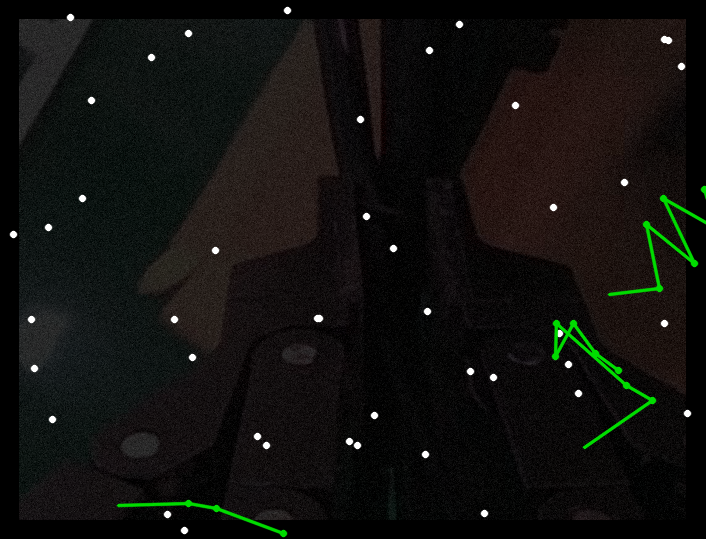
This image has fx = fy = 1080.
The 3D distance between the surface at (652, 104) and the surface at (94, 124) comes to 1.48 m.
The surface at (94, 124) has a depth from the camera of 1.82 m.
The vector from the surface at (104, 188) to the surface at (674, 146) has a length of 1.42 m.
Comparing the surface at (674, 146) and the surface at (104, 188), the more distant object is the surface at (104, 188).
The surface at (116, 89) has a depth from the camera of 1.83 m.
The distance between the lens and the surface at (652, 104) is 0.46 m.
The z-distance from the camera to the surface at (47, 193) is 1.79 m.
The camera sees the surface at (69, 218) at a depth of 1.76 m.
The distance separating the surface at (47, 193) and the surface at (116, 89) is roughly 0.21 m.
